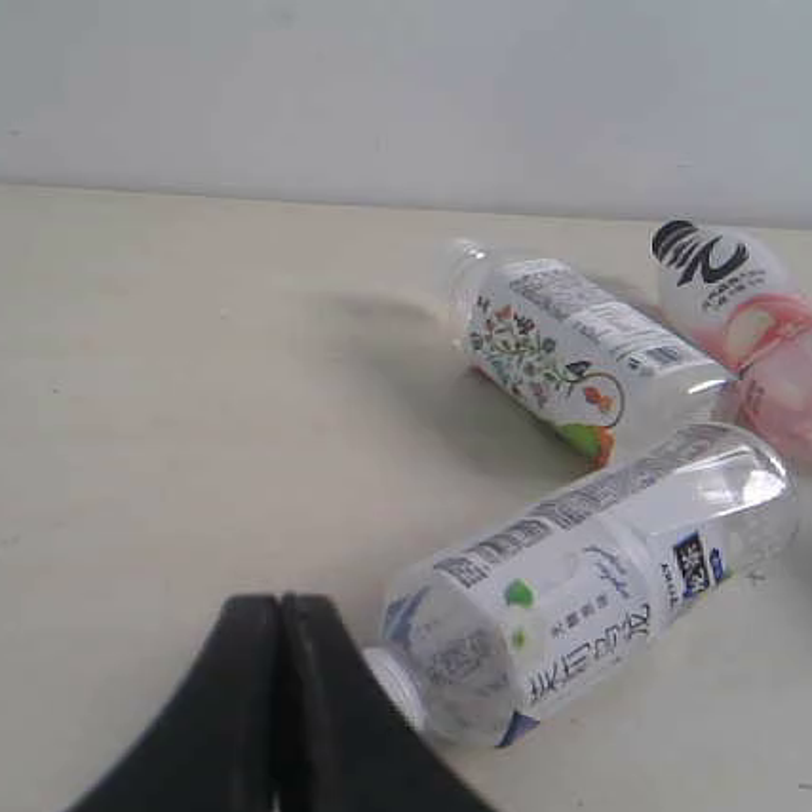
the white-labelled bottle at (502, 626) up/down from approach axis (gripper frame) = 9.0 cm down
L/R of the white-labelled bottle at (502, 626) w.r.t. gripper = right
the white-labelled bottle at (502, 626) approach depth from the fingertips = 14.5 cm
